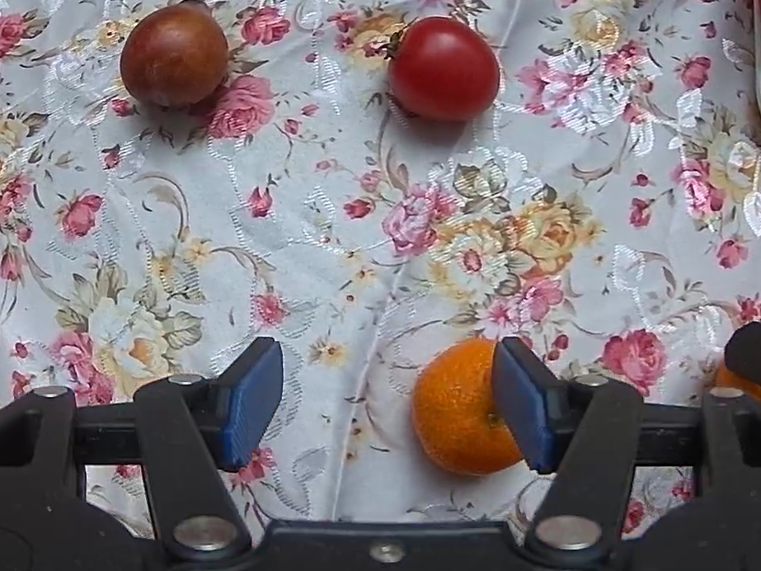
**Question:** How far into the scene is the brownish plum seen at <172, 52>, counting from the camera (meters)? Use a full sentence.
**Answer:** Looking through the camera, the brownish plum seen at <172, 52> is about 0.17 meters away.

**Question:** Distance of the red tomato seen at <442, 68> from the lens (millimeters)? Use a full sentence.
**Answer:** From where the picture was taken, the red tomato seen at <442, 68> is about 184 millimeters away.

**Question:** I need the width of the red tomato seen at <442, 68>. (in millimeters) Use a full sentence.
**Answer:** In reality, the red tomato seen at <442, 68> is 35 millimeters wide.

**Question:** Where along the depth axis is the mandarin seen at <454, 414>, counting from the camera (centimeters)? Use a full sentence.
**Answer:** In this image, the depth of the mandarin seen at <454, 414> is roughly 16 centimeters.

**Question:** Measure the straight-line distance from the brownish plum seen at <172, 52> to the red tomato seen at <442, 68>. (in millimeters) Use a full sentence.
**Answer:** Measured in 3D, the distance from the brownish plum seen at <172, 52> to the red tomato seen at <442, 68> is 82 millimeters.

